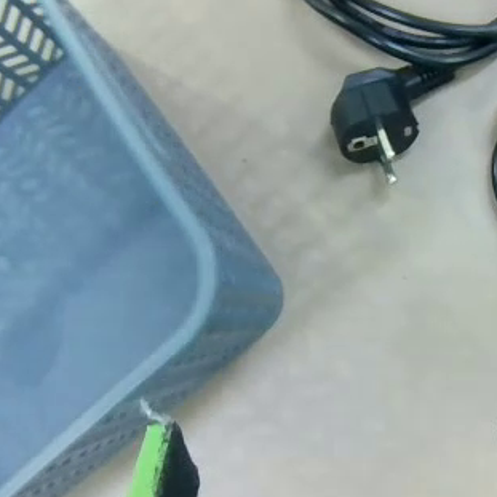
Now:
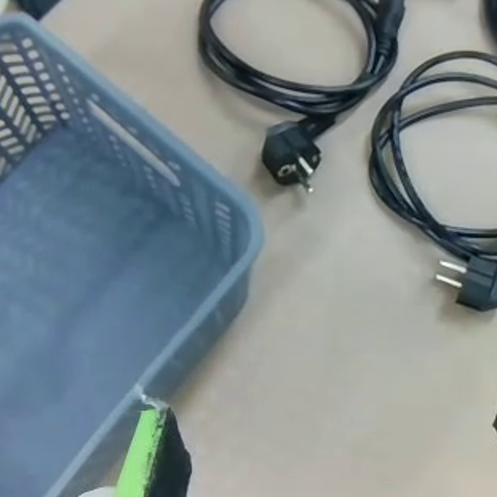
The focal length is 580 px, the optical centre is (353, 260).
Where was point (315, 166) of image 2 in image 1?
[407, 144]
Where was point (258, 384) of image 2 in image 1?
[268, 435]
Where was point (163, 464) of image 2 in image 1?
on the gripper
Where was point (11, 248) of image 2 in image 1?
[11, 191]
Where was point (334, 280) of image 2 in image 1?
[405, 317]
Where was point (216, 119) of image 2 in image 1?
[287, 50]
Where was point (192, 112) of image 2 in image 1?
[256, 37]
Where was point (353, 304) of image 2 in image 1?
[425, 357]
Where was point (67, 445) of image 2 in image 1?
[37, 442]
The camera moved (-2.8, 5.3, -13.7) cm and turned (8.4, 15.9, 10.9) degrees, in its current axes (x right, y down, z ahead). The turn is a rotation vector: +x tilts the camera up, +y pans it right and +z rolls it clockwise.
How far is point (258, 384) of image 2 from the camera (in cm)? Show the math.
In image 1: (268, 435)
Lens distortion: too large to triangulate
Depth ~ 37.2 cm
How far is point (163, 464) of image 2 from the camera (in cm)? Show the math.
In image 1: it moves with the camera, so can't triangulate
Depth ~ 11.6 cm
